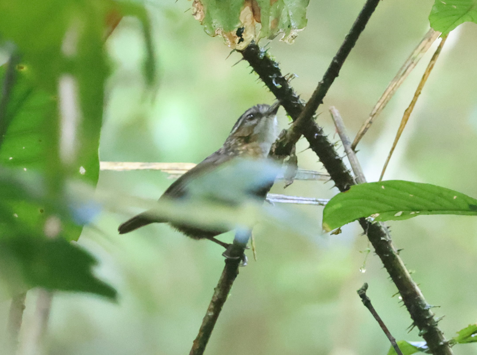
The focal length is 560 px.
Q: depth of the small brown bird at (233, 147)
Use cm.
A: 42.2 centimeters
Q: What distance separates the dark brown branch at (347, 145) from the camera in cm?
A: 37.1 centimeters
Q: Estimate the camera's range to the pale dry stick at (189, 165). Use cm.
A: 39.4 centimeters
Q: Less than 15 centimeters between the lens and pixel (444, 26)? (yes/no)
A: no
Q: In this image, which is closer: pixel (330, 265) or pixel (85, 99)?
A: pixel (85, 99)
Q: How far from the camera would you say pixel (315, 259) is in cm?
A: 55.9 centimeters
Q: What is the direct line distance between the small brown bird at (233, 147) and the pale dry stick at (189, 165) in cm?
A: 4.5 centimeters
